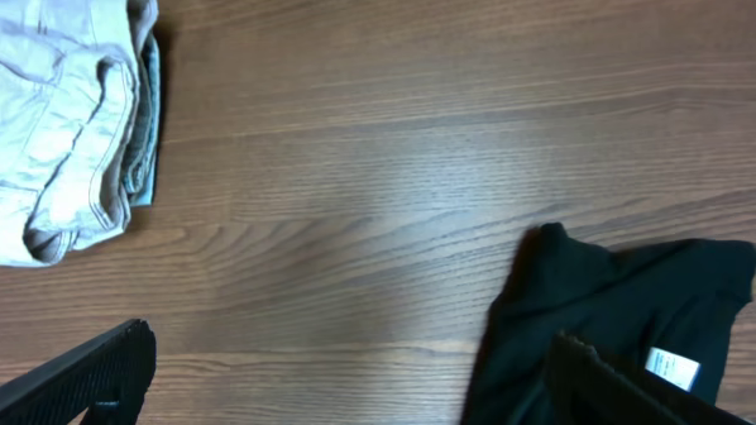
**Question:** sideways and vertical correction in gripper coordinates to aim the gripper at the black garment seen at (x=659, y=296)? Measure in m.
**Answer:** Right: 0.269 metres; down: 0.162 metres.

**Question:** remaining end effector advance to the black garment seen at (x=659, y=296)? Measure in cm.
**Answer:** 21.3 centimetres.

